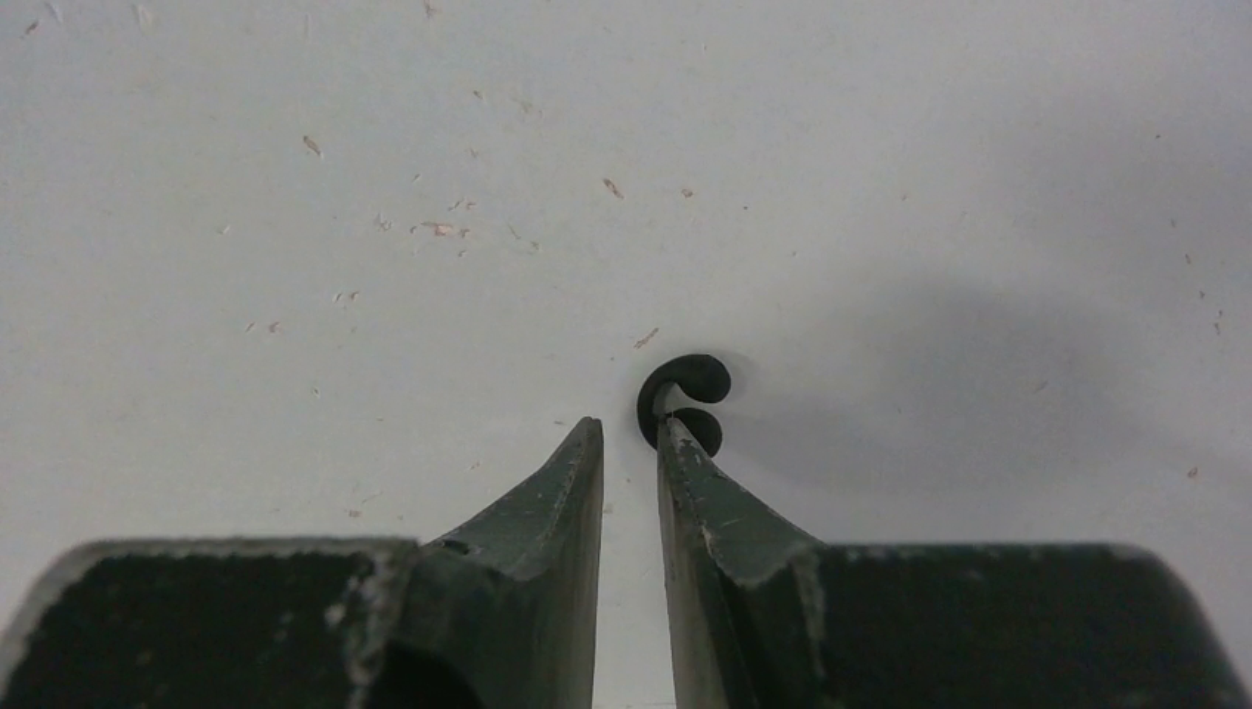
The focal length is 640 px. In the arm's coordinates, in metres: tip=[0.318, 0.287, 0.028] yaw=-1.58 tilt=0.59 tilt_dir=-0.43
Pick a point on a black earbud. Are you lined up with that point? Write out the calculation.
Black earbud: pixel (693, 372)
Where the gripper would land: (614, 405)
Gap right in the image ≈ 0.020 m
Gap up in the image ≈ 0.007 m
Image right, in the arm's axes = (cos(yaw), sin(yaw)) = (cos(-1.58), sin(-1.58)) = (-0.009, -1.000)
Image up, in the arm's axes = (-sin(yaw), cos(yaw)) = (1.000, -0.009)
Move = gap right * image right + gap up * image up = 0.020 * (-0.009, -1.000) + 0.007 * (1.000, -0.009) = (0.007, -0.020) m
New position = tip + move = (0.318, 0.287) + (0.007, -0.020) = (0.325, 0.267) m
Length of the move = sqrt(0.007^2 + (-0.020)^2) = 0.021 m
Lined up (within 0.02 m)? 0.021 >= 0.02, so no
